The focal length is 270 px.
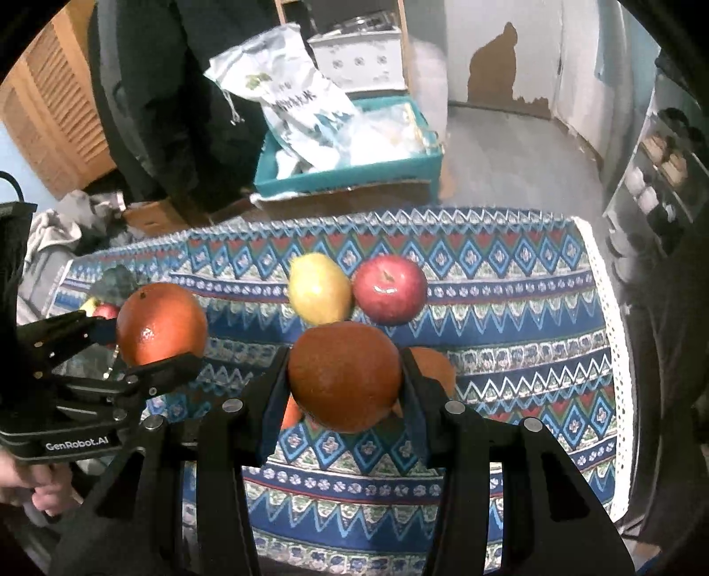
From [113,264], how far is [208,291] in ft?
1.054

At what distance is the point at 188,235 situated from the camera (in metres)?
0.381

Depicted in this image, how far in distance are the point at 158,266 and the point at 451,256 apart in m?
0.452

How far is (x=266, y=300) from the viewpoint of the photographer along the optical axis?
323mm

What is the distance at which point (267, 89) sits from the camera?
39.8cm

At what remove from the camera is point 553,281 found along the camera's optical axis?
254 millimetres

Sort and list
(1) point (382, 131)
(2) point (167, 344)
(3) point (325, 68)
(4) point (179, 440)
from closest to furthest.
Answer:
(4) point (179, 440)
(2) point (167, 344)
(1) point (382, 131)
(3) point (325, 68)

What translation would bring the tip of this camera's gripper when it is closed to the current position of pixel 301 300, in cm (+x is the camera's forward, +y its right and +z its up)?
(13.2, -4.1, 2.4)

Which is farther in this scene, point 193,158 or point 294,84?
point 193,158

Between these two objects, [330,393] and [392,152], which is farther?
[392,152]

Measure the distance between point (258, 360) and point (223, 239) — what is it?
18.7 centimetres

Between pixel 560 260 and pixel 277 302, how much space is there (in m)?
0.356

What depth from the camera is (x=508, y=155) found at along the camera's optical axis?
36.80 inches

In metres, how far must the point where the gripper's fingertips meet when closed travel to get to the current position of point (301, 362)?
0.041

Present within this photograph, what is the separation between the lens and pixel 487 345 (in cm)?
25.1

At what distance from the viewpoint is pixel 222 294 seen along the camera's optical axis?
331mm

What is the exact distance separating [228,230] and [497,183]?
37.09 inches

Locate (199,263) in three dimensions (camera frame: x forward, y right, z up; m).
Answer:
(0.348, -0.203, 0.033)

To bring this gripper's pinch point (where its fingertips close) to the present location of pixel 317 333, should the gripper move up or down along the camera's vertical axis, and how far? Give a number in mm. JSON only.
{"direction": "up", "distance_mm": 19}

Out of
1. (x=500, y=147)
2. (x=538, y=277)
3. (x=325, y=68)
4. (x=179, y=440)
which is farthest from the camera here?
(x=500, y=147)

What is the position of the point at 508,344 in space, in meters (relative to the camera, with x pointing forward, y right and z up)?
(0.245, 0.174, -0.061)

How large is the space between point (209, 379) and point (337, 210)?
0.390m

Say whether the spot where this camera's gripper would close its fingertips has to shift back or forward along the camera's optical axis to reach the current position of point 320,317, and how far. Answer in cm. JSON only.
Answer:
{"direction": "forward", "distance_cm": 13.1}

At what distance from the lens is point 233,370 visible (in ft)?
0.928

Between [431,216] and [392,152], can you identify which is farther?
[392,152]

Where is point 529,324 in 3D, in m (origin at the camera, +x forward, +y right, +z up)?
(0.246, 0.204, -0.041)

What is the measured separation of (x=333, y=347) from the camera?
0.089 meters
